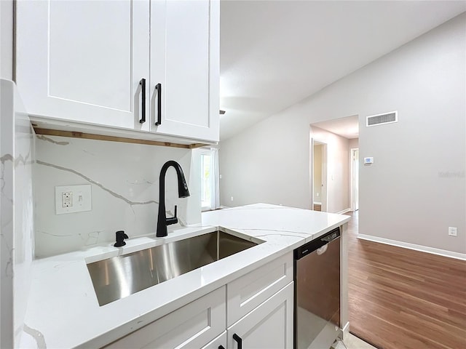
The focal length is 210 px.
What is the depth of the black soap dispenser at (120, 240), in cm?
97.9
